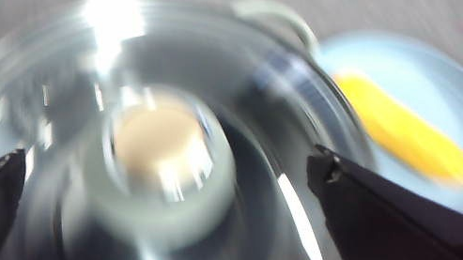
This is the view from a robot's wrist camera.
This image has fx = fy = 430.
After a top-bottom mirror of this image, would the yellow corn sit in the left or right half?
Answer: right
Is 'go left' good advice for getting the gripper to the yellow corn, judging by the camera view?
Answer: no
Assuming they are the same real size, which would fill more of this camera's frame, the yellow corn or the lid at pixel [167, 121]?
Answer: the lid
